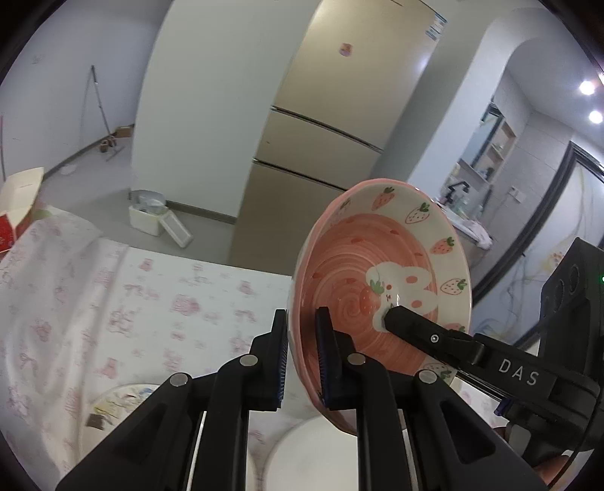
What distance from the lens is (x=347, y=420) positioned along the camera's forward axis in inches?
3.02

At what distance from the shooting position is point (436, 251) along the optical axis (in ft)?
0.443

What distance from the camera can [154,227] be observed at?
1.247m

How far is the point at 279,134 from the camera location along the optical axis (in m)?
0.859

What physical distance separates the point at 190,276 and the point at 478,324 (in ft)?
7.232

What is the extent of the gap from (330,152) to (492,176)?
5.626 feet

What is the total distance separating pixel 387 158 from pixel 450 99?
0.587 m

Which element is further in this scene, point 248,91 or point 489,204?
point 489,204

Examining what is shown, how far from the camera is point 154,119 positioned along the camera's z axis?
1.112 metres

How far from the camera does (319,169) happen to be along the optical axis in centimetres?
97.5

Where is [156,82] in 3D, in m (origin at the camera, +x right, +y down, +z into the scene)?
(-0.926, -1.100, 0.939)

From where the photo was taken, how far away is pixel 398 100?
0.765 m

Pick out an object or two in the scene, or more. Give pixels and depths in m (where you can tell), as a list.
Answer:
- pink strawberry bowl (381, 286): 0.148 m
- decorated plate (116, 400)
- fridge (332, 132): 0.865 m

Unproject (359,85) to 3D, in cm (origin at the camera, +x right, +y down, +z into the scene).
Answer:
(23.0, -68.1, 72.7)

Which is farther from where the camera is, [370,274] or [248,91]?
[248,91]

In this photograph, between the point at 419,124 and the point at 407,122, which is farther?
the point at 407,122

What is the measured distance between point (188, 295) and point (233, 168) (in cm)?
129.6

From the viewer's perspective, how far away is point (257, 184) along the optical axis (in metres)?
0.995
